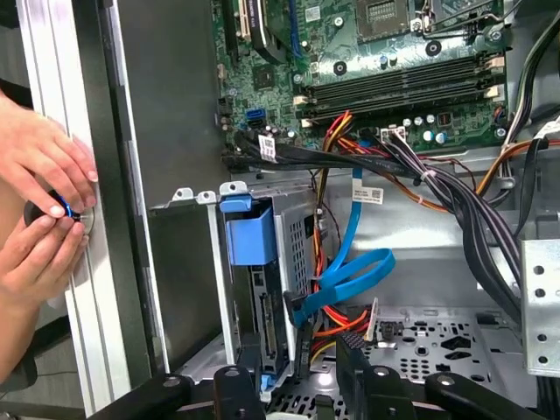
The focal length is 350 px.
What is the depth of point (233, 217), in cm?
20.0
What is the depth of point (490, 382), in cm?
21.1
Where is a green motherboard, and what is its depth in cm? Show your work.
Location: (360, 57)
Edges: (218, 76), (505, 76)
Apparent size = 505 - 218 = 287 px
Actual size: about 24.1 cm
Depth = focal length * actual size / apparent size = 350 * 24.1 / 287 = 29.4 cm
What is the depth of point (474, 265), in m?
0.188
